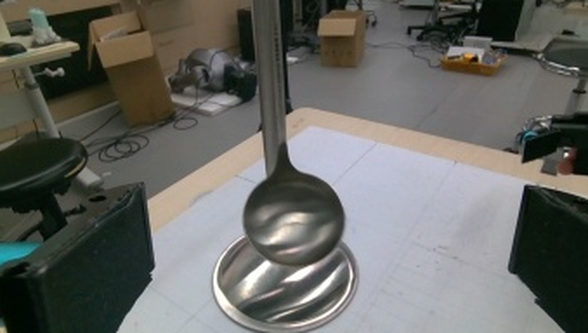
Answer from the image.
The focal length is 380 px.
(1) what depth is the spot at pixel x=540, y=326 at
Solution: 0.32m
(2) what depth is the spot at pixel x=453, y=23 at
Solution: 3.68m
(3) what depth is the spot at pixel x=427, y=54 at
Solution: 3.25m
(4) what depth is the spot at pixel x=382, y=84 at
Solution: 2.69m
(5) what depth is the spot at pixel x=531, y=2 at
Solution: 3.22m
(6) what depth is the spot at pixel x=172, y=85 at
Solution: 2.49m
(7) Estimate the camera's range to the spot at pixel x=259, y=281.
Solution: 0.36m
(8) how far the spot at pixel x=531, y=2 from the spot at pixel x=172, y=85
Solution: 3.04m
